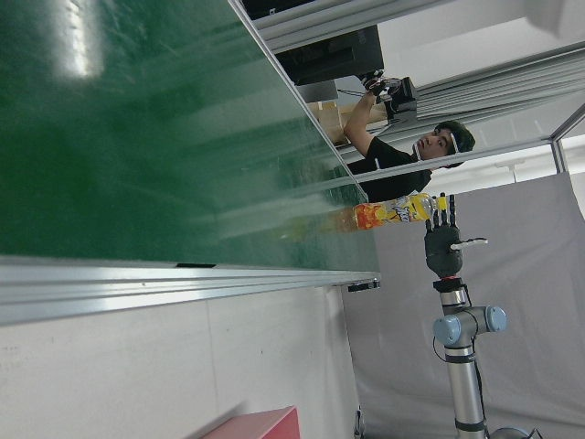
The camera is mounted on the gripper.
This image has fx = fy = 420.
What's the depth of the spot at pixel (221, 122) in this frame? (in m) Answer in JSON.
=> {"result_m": 0.307}
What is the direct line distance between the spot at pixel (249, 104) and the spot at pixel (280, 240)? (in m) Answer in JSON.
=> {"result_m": 0.128}
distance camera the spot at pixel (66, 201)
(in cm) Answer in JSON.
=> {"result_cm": 15.4}
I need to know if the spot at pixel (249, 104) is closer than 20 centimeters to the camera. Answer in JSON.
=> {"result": false}
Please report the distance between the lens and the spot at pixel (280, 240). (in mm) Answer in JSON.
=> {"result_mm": 403}
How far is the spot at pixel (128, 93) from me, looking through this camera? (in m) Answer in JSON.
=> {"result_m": 0.200}
